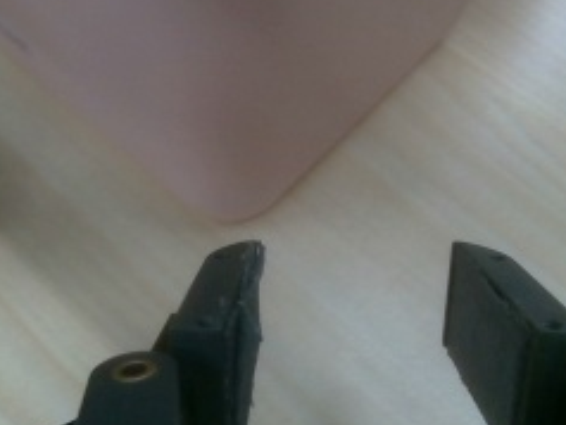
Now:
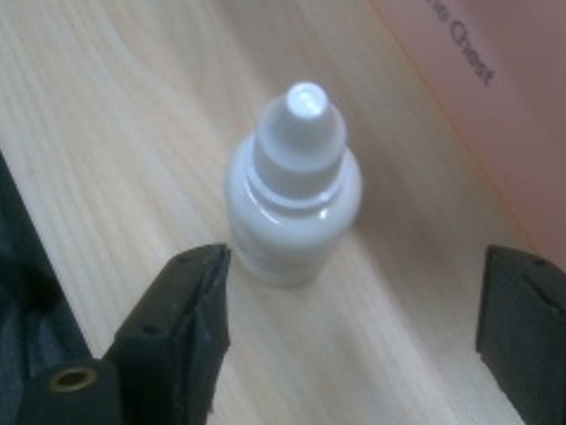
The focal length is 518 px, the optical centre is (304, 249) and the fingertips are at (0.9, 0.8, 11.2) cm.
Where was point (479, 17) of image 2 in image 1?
out of view
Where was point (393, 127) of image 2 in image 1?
[4, 115]
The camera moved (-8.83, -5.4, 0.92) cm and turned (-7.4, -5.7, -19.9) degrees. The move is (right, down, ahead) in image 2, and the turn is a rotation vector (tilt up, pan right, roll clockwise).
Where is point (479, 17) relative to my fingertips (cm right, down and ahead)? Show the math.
In image 1: out of view, so can't triangulate
Depth ~ 13.0 cm
Right of the camera = (x - centre x) * depth / focal length = (479 - 304) * 13.0 / 518 = 4.4 cm
Down from the camera = (y - centre y) * depth / focal length = (17 - 249) * 13.0 / 518 = -5.8 cm
From the fingertips = (right, down, depth) - fingertips = (4.4, -5.8, 13.0) - (0.9, 0.8, 11.2) = (3.5, -6.6, 1.8) cm
Between the fingers? no
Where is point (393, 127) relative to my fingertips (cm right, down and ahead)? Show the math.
In image 1: (4, 115)
Lens distortion: small
Corrected for the turn = (4, 115) rotated by (7.4, 5.7, 19.9) degrees = (128, -38)
Parallax in x = 128 - 393 = -265 px
Pixels from centre = 128 - 304 = -176 px
Depth = (focal length * move right - pixels from centre * move ahead) / parallax = (518 * (-8.83) - (-176) * 0.92) / (-265) = (-4573.94 - (-161.92)) / (-265) = -4412.02 / (-265) = 16.6 cm
Right of the camera = (x - centre x) * depth / focal length = (393 - 304) * 16.6 / 518 = 2.9 cm
Down from the camera = (y - centre y) * depth / focal length = (127 - 249) * 16.6 / 518 = -3.9 cm
From the fingertips = (right, down, depth) - fingertips = (2.9, -3.9, 16.6) - (0.9, 0.8, 11.2) = (2.0, -4.7, 5.4) cm
Between the fingers? no
